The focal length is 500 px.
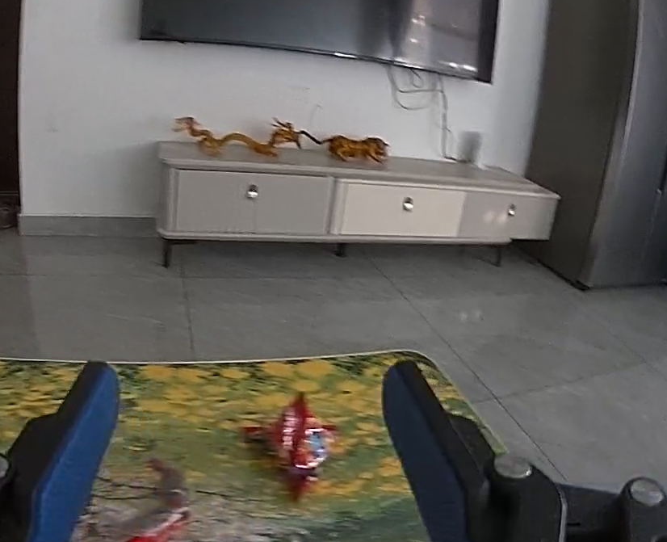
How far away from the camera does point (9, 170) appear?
6.907ft

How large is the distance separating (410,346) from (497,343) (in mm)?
332

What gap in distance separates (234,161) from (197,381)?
4.287 ft

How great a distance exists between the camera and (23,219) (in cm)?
175.0

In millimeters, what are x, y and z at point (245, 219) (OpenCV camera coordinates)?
(-314, -185, 1761)

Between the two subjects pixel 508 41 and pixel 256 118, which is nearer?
pixel 256 118

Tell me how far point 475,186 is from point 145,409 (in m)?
1.853

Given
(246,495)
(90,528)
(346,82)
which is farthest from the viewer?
(346,82)

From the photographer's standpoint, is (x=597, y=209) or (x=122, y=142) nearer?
(x=122, y=142)

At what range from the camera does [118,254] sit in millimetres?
1757

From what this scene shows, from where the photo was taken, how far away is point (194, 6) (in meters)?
1.585

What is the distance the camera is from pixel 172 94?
1747mm

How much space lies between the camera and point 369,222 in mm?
1939

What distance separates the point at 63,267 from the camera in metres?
1.594

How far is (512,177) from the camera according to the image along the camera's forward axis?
2.331m

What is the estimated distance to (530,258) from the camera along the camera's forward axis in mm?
2467

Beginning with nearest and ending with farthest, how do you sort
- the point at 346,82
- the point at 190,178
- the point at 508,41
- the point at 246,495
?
the point at 246,495 → the point at 190,178 → the point at 346,82 → the point at 508,41

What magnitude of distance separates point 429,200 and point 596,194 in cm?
82.9

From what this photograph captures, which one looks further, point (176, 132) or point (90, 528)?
point (176, 132)

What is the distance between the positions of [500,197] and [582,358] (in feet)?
2.716

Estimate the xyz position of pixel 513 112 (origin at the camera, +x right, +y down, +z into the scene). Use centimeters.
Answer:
(93.6, -77.6, 232.4)

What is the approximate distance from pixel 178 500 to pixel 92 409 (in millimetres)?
279

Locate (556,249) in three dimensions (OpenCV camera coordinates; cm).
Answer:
(111.4, -8.7, 228.9)
